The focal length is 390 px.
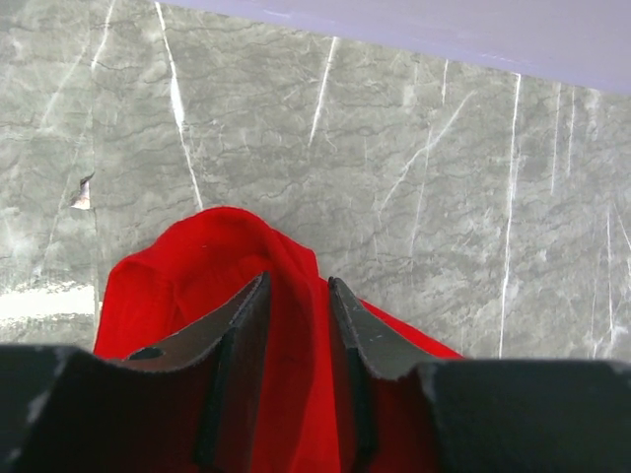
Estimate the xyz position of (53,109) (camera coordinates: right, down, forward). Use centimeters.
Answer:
(-10.5, -5.2, 15.4)

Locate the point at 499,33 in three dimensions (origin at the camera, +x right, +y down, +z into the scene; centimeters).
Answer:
(13.0, -14.4, 26.7)

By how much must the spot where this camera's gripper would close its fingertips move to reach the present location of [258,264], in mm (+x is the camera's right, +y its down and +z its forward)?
(-18, -7, 17)

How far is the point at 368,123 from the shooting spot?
218 mm

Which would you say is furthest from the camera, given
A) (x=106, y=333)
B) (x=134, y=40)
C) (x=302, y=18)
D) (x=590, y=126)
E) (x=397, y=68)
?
(x=590, y=126)

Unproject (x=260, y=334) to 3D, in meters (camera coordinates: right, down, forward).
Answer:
(-0.019, 0.034, 0.136)

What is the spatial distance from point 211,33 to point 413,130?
4.86 inches

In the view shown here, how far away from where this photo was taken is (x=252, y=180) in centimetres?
18.6

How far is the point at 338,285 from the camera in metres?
0.132

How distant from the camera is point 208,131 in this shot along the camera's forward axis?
0.180 metres

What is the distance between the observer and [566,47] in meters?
0.294

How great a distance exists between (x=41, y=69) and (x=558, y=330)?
330 mm

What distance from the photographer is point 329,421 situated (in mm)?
160

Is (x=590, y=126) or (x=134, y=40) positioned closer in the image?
(x=134, y=40)

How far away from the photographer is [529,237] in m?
0.264

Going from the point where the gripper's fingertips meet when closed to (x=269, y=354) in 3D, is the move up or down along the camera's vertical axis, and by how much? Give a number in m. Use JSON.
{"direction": "down", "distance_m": 0.030}

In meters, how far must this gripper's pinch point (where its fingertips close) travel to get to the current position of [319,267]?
0.048

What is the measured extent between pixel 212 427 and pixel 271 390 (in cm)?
8.3

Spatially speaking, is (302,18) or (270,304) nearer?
(270,304)

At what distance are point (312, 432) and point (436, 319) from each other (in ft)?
0.340

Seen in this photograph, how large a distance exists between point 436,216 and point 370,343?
164mm

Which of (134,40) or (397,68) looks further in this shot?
(397,68)

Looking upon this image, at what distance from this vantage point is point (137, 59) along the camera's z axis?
0.170 meters

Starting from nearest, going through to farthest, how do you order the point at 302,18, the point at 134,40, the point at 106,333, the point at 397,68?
1. the point at 106,333
2. the point at 134,40
3. the point at 302,18
4. the point at 397,68

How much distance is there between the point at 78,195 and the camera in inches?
6.10

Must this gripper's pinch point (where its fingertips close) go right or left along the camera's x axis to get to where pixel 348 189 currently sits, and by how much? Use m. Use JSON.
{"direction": "right", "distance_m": 0.024}

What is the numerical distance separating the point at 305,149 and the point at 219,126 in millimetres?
44
